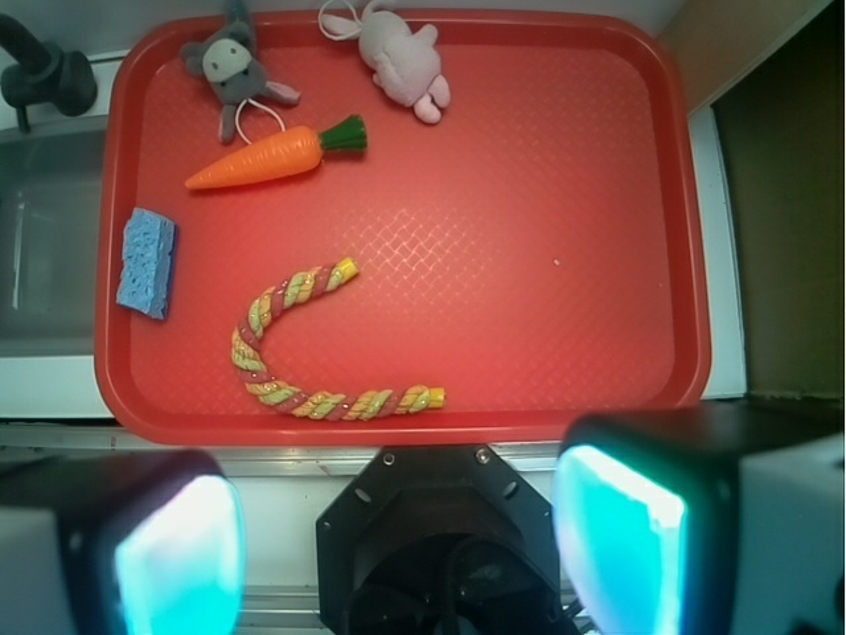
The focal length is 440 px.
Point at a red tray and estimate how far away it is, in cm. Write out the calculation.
Position in the image: (530, 199)
Edges: (101, 231), (698, 224)
Apparent size = √((698 - 101)² + (231 - 224)²) = 597 px
Real size ≈ 41.0 cm
Distance = focal length · real size / apparent size = 440 · 41.0 / 597 = 30.2 cm
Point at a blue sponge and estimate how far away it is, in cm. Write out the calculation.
Position in the image: (146, 262)
Edges: (141, 312), (152, 212)
Apparent size = √((152 - 141)² + (312 - 212)²) = 101 px
Real size ≈ 6.7 cm
Distance = focal length · real size / apparent size = 440 · 6.7 / 101 = 29.2 cm
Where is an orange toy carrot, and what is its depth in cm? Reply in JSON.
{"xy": [259, 156], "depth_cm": 28.6}
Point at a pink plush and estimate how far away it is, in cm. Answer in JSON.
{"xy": [405, 60], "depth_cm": 28.8}
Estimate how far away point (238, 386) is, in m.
0.29
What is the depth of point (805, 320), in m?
0.26
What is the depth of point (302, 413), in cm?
27.7
